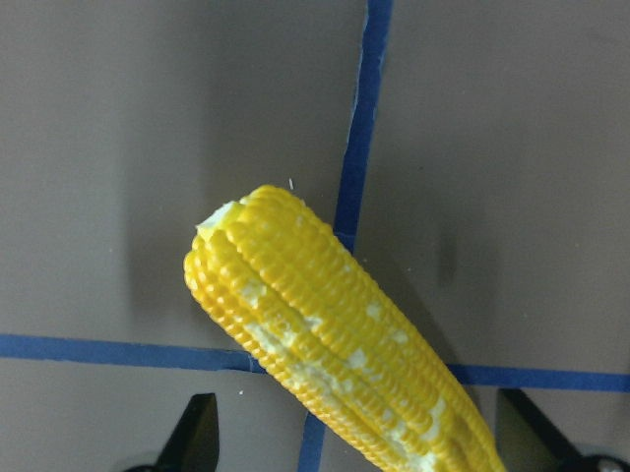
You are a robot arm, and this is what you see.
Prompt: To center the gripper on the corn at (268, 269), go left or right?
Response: left

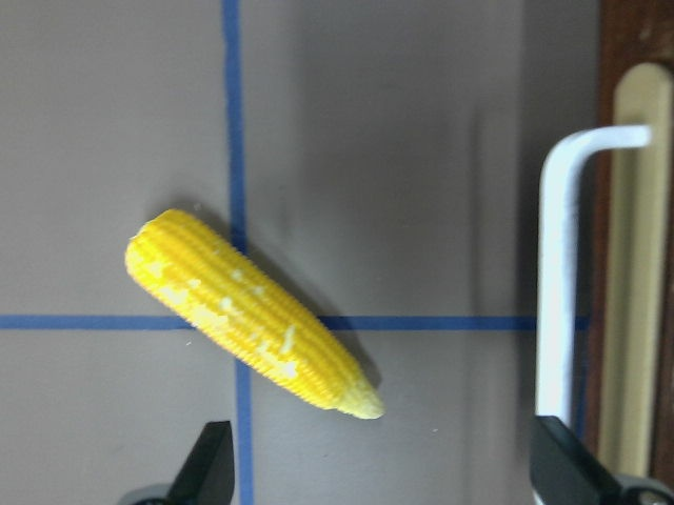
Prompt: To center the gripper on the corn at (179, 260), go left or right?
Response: left

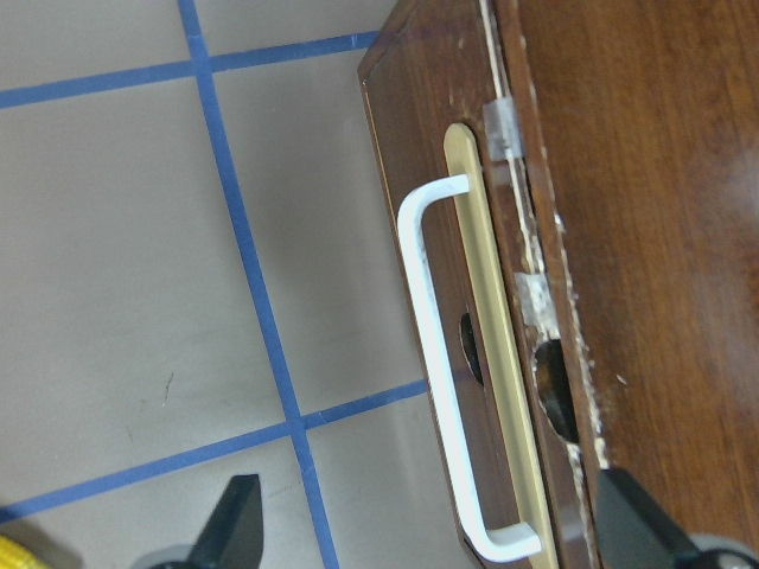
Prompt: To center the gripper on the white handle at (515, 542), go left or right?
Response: right

